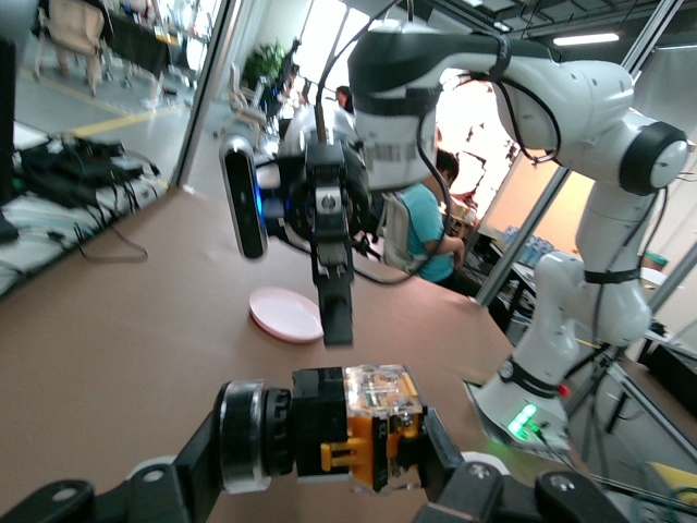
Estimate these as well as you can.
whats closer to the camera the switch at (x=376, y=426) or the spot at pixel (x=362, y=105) The switch at (x=376, y=426) and the spot at pixel (x=362, y=105) differ in depth, and the closer of them is the switch at (x=376, y=426).
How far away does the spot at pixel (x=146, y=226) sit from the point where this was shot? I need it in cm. The range from the camera to the spot at pixel (x=146, y=226) is 111.4 cm.
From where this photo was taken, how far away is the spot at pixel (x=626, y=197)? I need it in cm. The spot at pixel (x=626, y=197) is at a depth of 69.9 cm.
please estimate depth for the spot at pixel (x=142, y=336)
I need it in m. The z-distance from the camera to the spot at pixel (x=142, y=336) is 0.749 m.
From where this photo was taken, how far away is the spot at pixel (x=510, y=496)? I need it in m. The depth of the spot at pixel (x=510, y=496) is 0.106 m.
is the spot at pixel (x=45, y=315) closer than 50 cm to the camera No.
